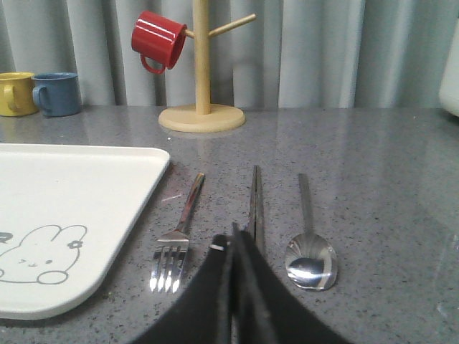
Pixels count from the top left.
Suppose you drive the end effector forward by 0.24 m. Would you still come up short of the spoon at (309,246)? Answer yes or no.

No

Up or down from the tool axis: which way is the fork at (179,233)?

down

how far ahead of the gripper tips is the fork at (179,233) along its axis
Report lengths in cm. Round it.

14

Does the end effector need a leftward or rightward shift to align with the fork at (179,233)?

left

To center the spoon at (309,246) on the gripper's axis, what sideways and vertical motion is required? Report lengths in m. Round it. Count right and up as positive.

(+0.06, -0.08)

